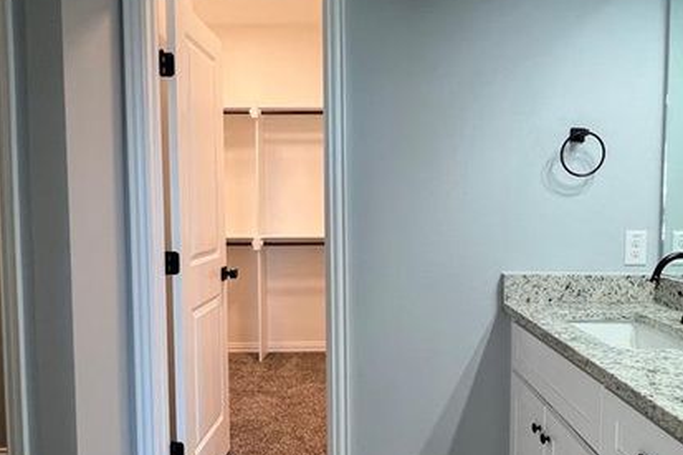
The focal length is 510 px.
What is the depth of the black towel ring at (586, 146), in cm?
181.7
